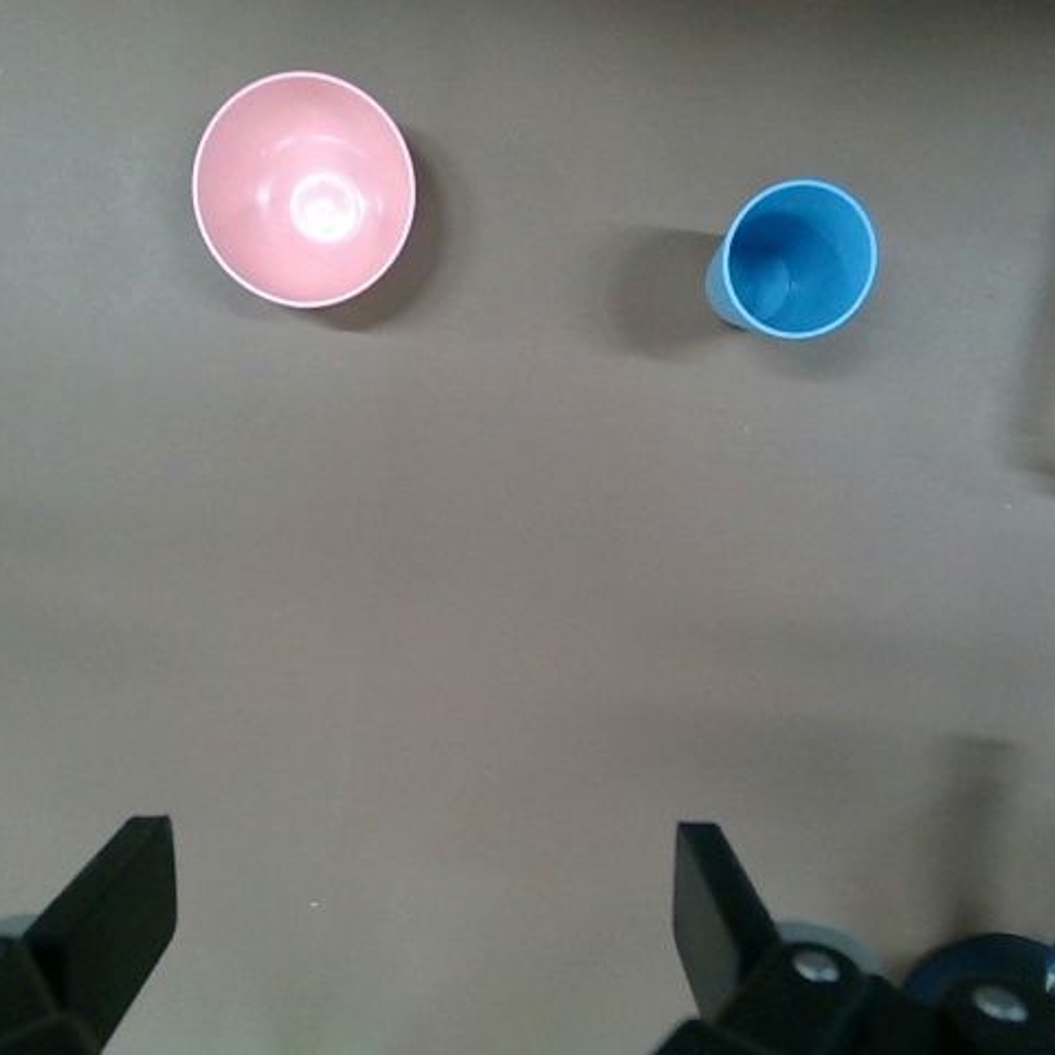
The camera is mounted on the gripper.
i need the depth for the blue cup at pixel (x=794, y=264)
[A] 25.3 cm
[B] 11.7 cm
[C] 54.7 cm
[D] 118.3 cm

C

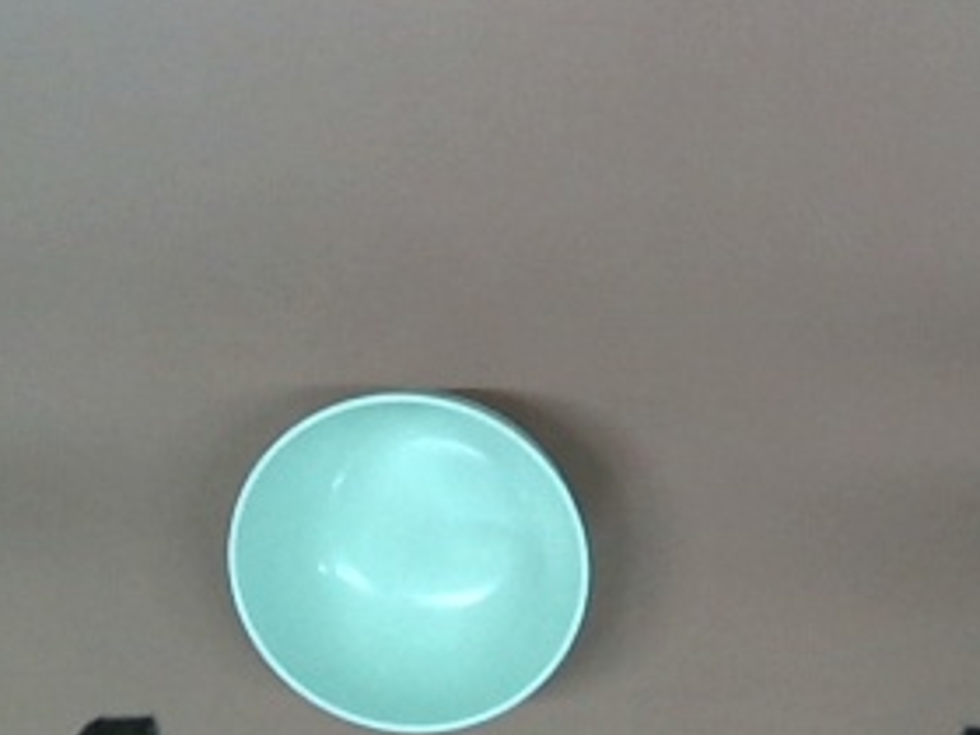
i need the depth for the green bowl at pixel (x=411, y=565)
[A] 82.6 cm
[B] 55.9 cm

B

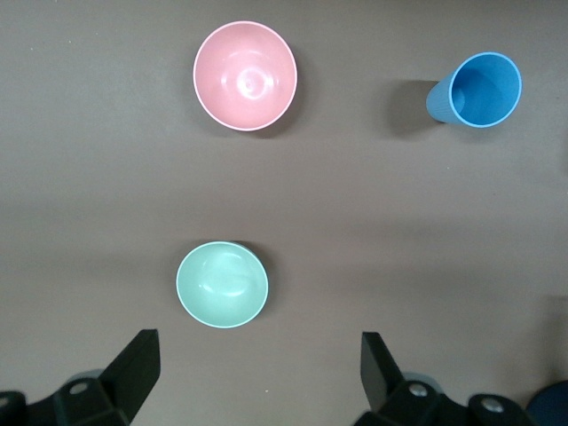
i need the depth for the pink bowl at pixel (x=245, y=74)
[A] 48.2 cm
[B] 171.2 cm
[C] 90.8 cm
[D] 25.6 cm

A

